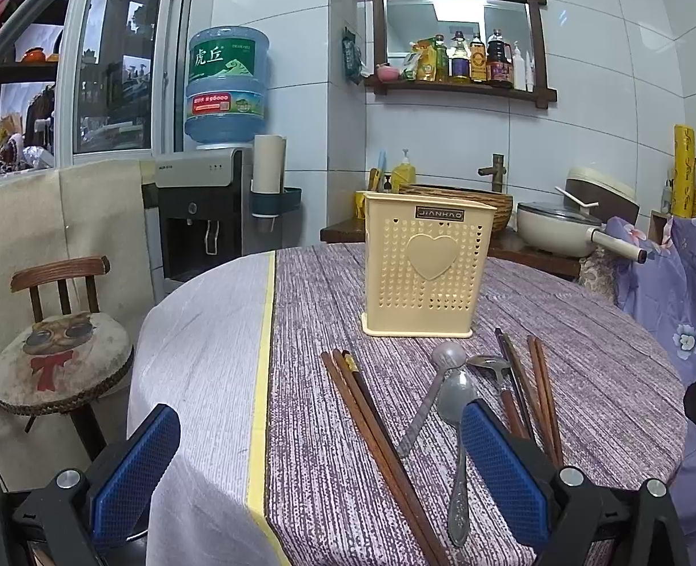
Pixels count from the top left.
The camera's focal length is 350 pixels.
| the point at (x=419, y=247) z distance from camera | 36.1 cm. |
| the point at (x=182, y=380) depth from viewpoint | 28.4 cm. |
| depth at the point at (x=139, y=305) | 98.4 cm. |
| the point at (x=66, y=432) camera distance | 62.2 cm. |
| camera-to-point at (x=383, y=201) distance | 34.4 cm. |
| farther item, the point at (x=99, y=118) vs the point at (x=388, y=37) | The point at (x=388, y=37). |
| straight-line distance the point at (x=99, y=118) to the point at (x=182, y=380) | 98.6 cm. |
